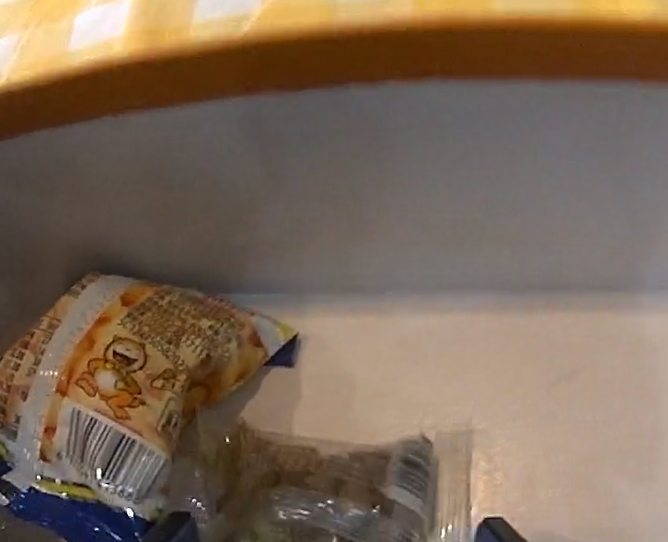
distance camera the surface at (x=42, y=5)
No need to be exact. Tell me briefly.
It's about 0.32 metres away.
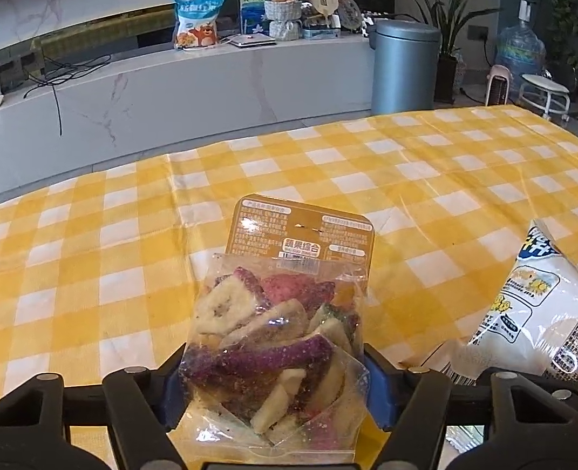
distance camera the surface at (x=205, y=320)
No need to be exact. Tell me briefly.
It's about 0.13 metres away.
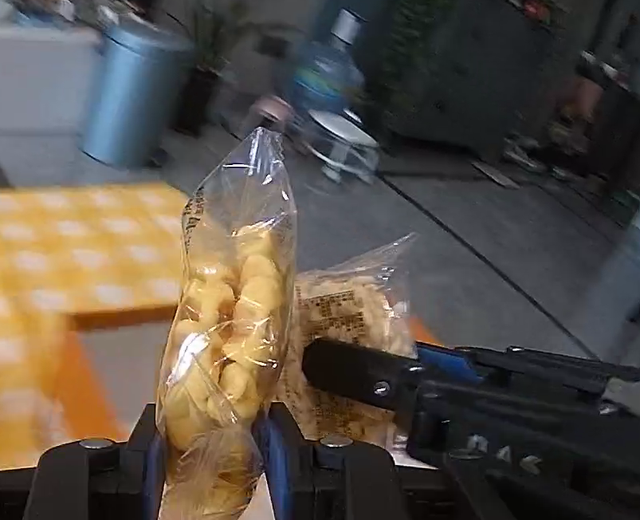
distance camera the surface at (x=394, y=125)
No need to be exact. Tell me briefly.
It's about 2.66 metres away.
